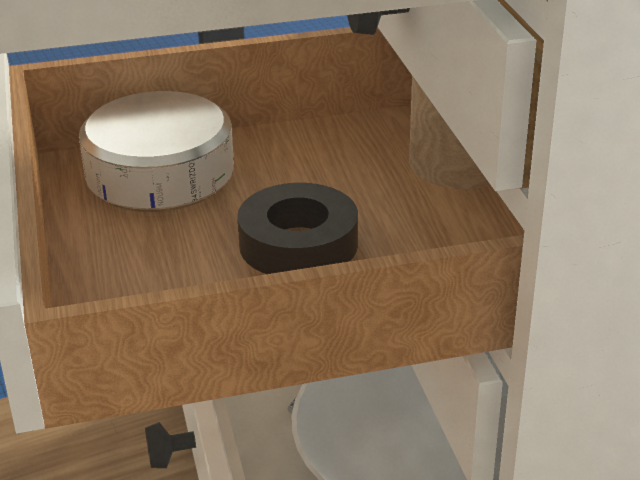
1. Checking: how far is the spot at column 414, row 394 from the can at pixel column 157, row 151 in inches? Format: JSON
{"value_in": 9.9}
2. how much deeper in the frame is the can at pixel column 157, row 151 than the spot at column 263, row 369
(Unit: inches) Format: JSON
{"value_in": 4.3}
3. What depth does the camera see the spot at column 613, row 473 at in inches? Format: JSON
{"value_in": 22.5}
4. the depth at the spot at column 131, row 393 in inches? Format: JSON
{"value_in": 19.8}
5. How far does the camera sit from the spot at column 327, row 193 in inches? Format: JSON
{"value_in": 24.2}
